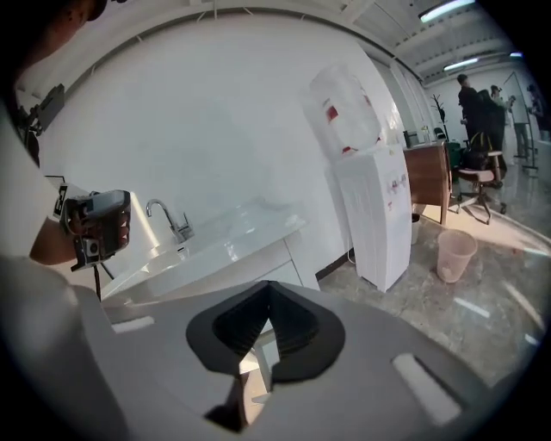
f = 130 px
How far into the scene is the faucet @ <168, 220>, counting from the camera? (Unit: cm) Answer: 59.5cm
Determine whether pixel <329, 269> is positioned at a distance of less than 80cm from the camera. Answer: nope
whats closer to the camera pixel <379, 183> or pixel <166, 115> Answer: pixel <379, 183>
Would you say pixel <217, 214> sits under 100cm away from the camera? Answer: yep
